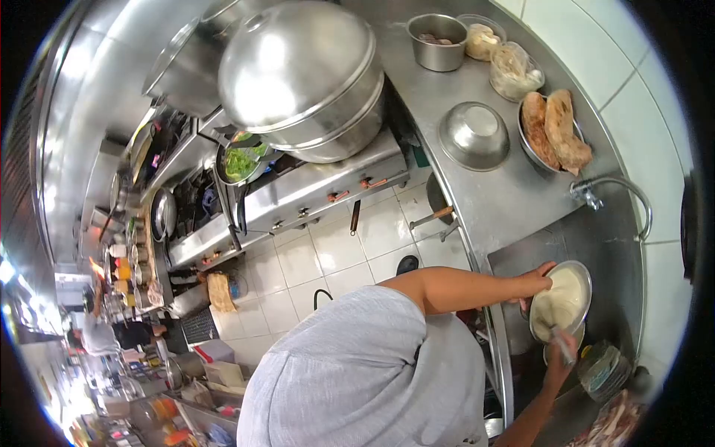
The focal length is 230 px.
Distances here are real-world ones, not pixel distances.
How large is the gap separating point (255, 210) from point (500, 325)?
0.86m

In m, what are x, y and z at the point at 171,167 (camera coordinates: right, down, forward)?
(-0.907, -0.300, 0.875)

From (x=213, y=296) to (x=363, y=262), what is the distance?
1.13m

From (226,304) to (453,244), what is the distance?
1473mm

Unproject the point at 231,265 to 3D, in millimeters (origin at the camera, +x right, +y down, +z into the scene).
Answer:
(-934, 306, 1622)

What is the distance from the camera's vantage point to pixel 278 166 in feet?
2.43

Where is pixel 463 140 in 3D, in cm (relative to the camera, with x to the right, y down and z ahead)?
(22.4, -17.0, 39.1)

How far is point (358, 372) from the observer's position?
5.24 inches

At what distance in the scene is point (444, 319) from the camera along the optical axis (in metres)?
0.36

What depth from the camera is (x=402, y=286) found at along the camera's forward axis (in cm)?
30.8

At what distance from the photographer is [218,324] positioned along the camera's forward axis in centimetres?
166.5

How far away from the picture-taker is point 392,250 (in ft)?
4.36

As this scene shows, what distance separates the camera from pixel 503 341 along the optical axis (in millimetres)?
367

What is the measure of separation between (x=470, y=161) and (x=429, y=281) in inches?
10.65

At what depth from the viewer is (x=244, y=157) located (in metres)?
0.76

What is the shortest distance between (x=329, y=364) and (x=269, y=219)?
0.90 meters

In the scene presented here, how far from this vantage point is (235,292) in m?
1.60

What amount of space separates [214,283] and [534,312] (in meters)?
1.77
